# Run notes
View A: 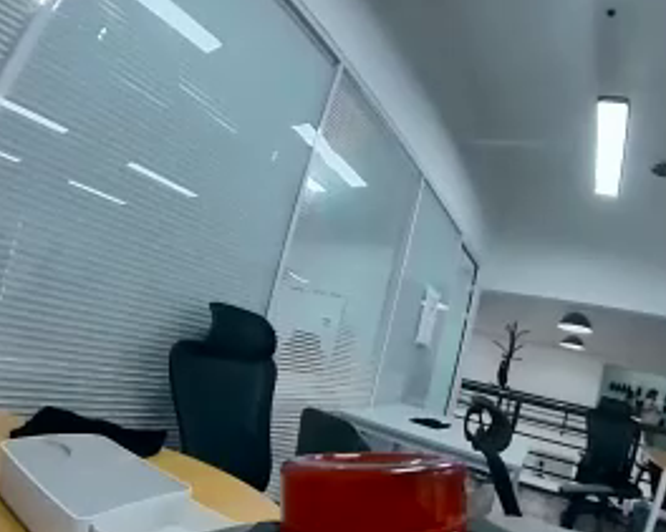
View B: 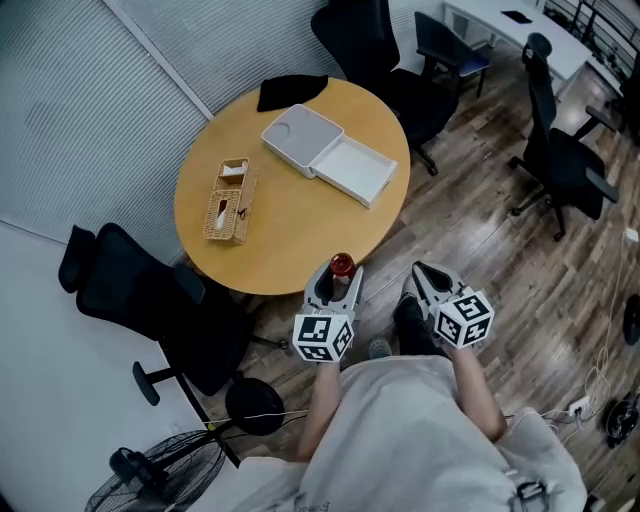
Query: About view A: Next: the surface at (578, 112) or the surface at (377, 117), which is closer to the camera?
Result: The surface at (377, 117).
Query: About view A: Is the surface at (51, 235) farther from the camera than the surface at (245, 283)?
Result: Nope.
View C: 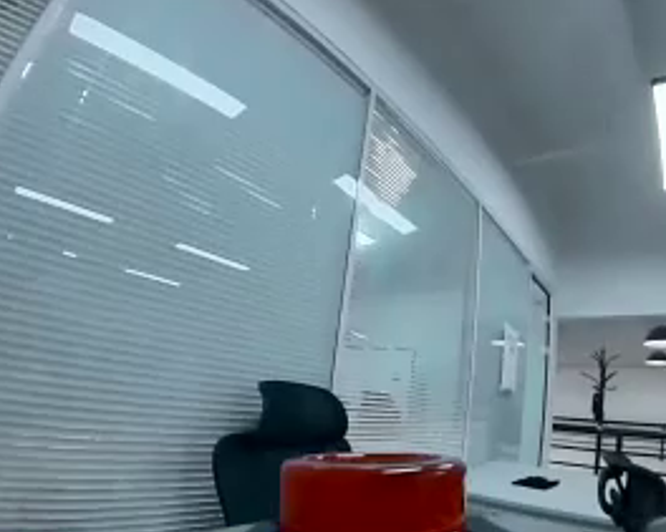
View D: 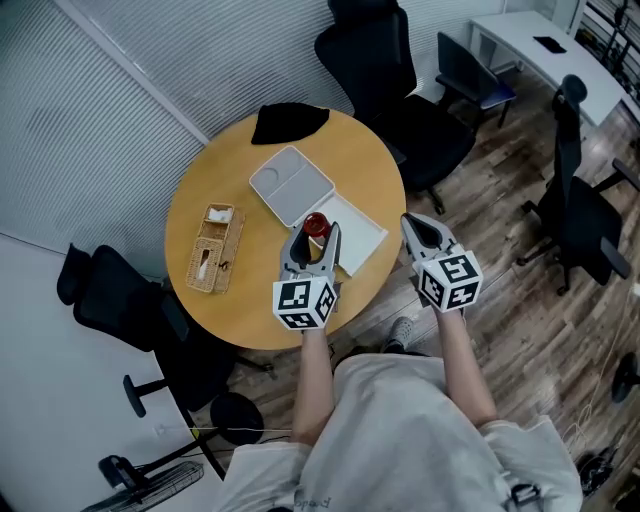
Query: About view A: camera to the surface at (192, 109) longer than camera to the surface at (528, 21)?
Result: Nope.
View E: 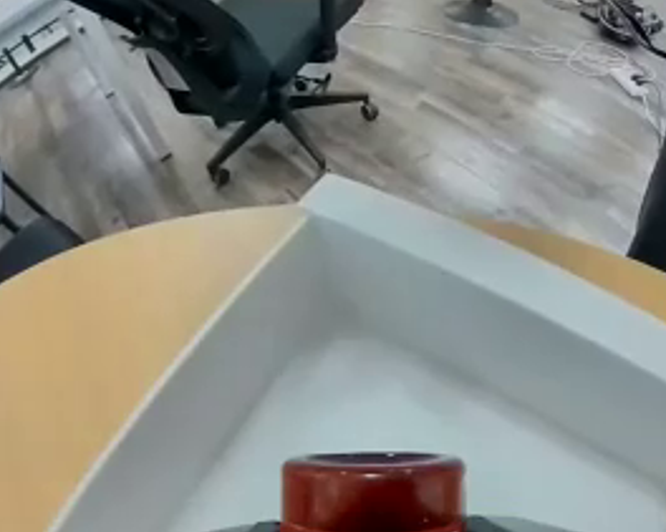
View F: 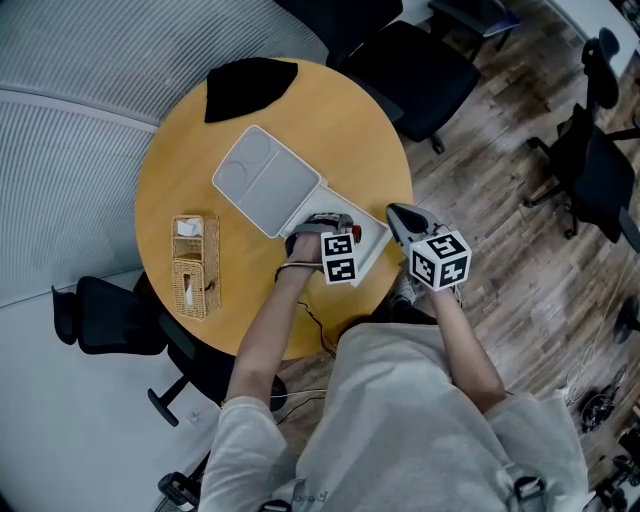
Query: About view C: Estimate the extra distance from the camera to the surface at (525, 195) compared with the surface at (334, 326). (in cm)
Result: 181 centimeters.
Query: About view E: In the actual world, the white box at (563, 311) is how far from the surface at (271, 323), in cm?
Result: 8 centimeters.
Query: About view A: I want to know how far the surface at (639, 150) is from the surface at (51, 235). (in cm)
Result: 369 centimeters.
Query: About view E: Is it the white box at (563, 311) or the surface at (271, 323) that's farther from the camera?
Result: The surface at (271, 323).
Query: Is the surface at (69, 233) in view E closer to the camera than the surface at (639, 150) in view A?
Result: Yep.
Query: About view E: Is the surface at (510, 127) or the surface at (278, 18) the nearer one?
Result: The surface at (278, 18).
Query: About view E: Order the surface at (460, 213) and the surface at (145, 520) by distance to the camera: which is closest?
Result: The surface at (145, 520).
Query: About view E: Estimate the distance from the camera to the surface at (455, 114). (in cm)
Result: 131 centimeters.
